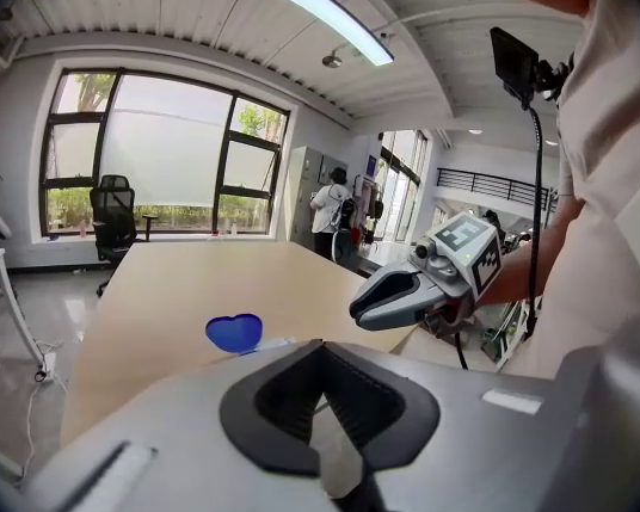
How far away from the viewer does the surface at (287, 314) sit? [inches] It's 20.2 in away.
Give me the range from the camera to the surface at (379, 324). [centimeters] About 19.4 cm from the camera.
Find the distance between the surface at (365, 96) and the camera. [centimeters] Looks like 228.9 cm.
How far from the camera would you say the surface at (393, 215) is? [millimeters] The depth is 5561 mm.
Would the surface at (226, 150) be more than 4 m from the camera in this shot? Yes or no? no
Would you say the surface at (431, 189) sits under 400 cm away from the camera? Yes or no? no
